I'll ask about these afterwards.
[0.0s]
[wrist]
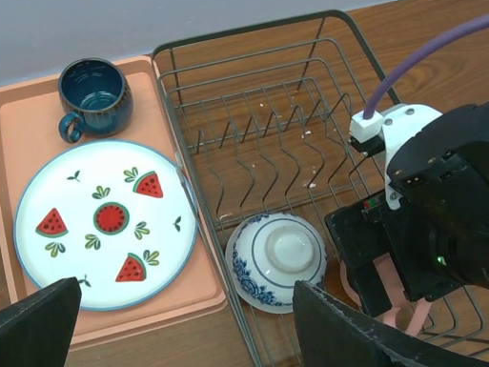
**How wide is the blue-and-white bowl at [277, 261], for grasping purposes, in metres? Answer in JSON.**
{"answer_m": 0.106}

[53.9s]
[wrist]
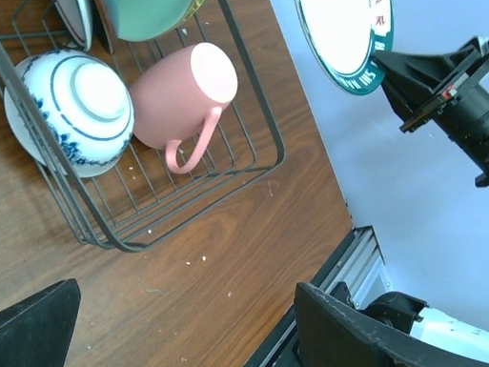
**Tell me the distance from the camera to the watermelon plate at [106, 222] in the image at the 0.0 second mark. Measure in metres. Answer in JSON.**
{"answer_m": 0.433}

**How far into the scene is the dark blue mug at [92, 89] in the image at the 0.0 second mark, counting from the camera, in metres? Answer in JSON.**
{"answer_m": 0.468}

